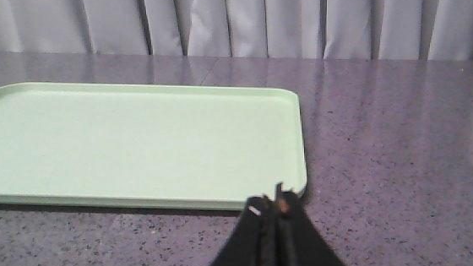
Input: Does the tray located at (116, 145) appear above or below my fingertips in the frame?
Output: above
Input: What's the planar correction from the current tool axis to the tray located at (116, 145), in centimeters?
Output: 14.6 to the left, 9.8 down
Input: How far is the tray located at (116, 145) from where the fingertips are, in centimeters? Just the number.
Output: 31.5
